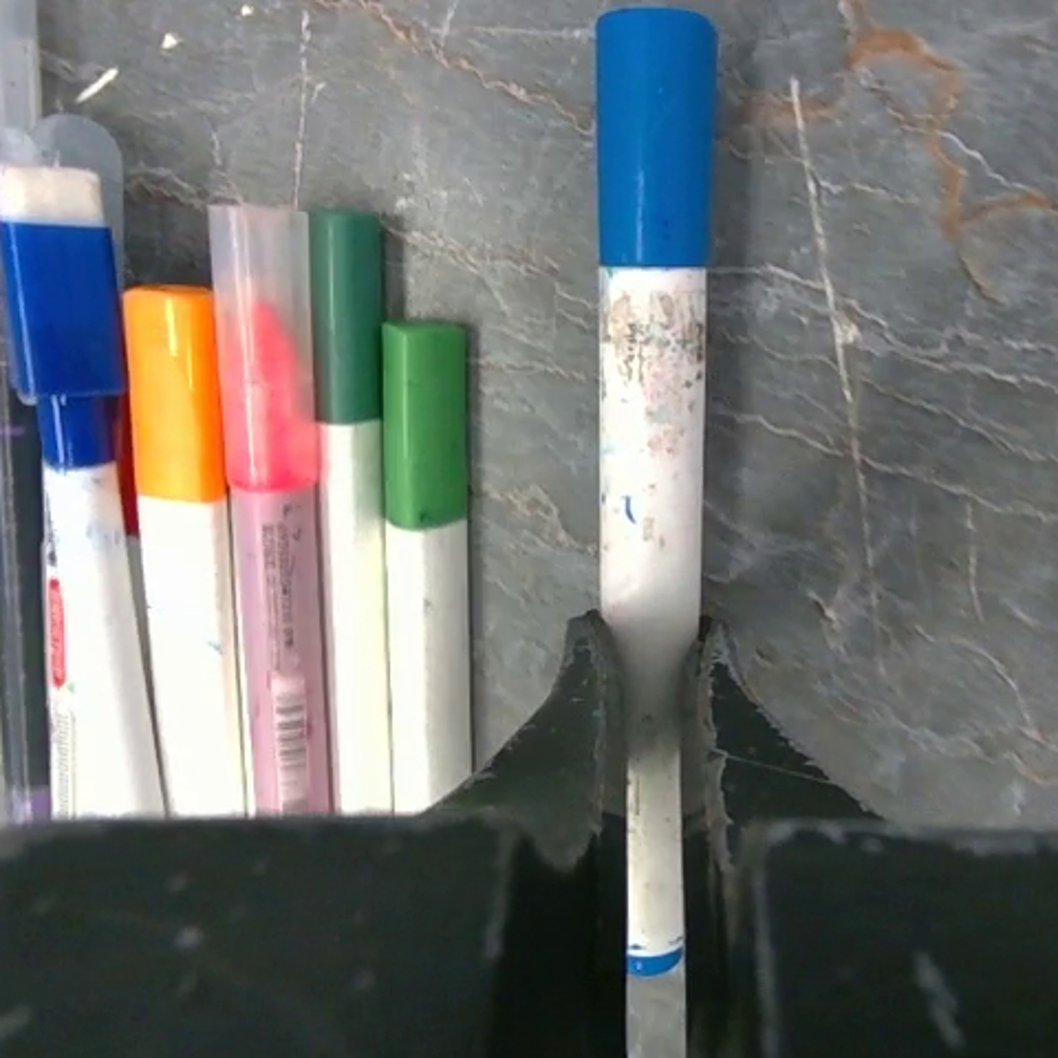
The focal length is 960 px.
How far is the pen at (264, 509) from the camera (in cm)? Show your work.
Actual size ≈ 1.1 cm
Edges: (232, 511), (316, 506)
Size in the image = √((316 - 232)² + (511 - 506)²) = 84 px
Distance from the camera = focal length × actual size / size in the image = 960 × 1.1 / 84 = 12.6 cm
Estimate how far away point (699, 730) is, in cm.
10.0
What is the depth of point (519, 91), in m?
0.14
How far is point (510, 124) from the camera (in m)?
0.14
